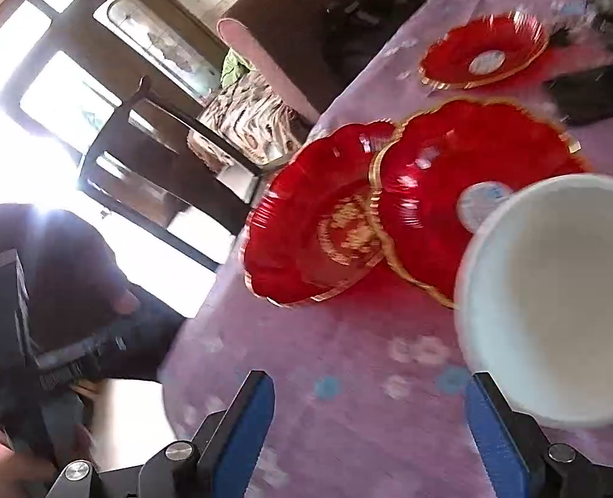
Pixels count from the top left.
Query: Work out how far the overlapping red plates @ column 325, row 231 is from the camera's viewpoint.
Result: about 36.3 cm
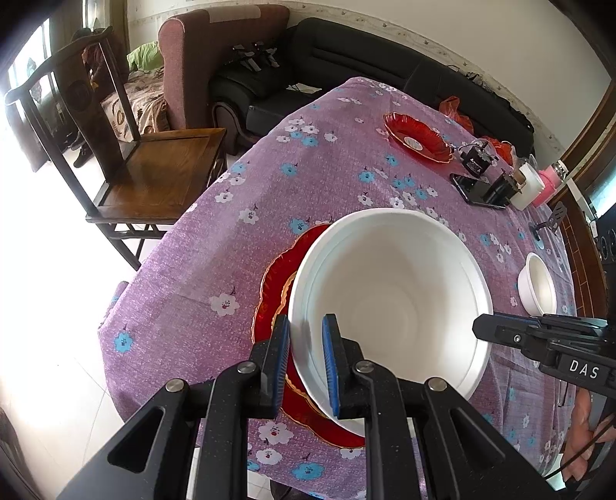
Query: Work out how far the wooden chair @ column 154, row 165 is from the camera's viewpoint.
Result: about 61.2 cm
